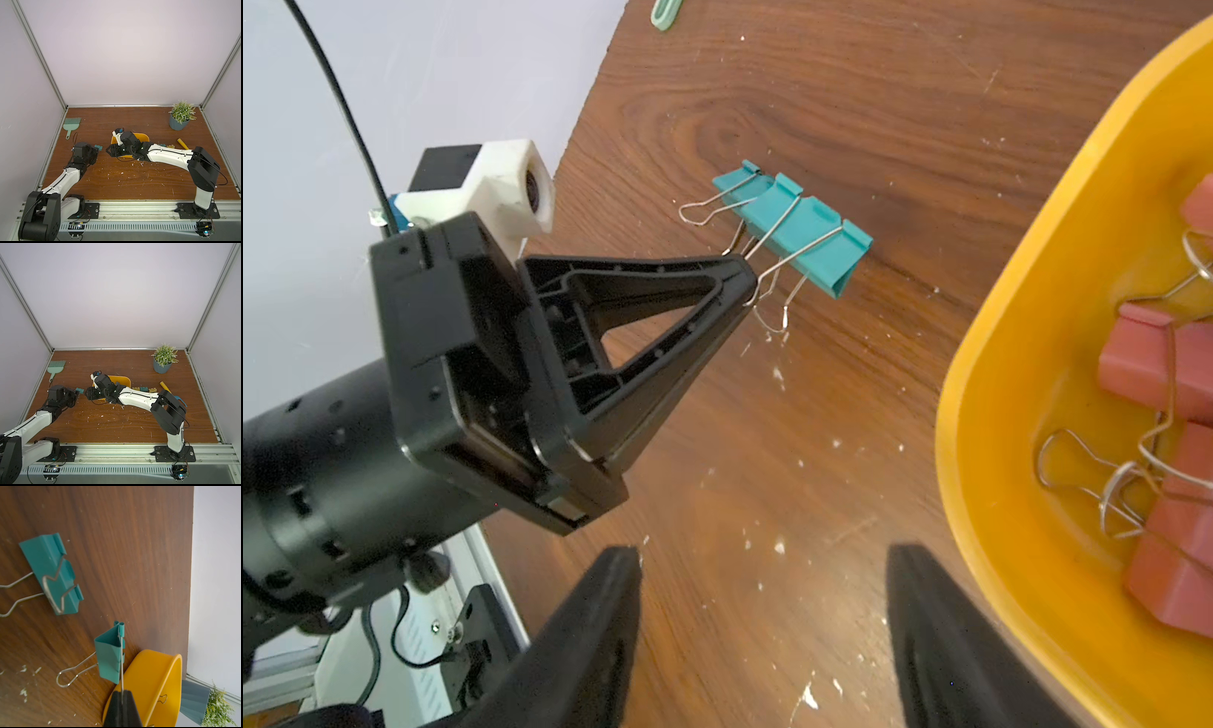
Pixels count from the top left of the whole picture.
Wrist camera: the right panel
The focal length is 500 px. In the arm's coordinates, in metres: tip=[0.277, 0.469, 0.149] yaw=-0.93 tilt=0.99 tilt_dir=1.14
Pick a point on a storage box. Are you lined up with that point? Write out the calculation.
Storage box: at (1007, 344)
Where the gripper would land if lowered vertically: (939, 539)
Gap right in the image: about 0.042 m
Gap up in the image: about 0.053 m
Image right, in the arm's axes = (cos(yaw), sin(yaw)) = (cos(-0.93), sin(-0.93)) = (0.598, -0.802)
Image up, in the arm's axes = (-sin(yaw), cos(yaw)) = (0.802, 0.598)
Move = gap right * image right + gap up * image up = 0.042 * (0.598, -0.802) + 0.053 * (0.802, 0.598) = (0.068, -0.002) m
Target = tip + move = (0.277, 0.469) + (0.068, -0.002) = (0.345, 0.467) m
Distance to move = sqrt(0.068^2 + (-0.002)^2) = 0.068 m
Lined up (within 0.02 m)? 0.068 >= 0.02, so no
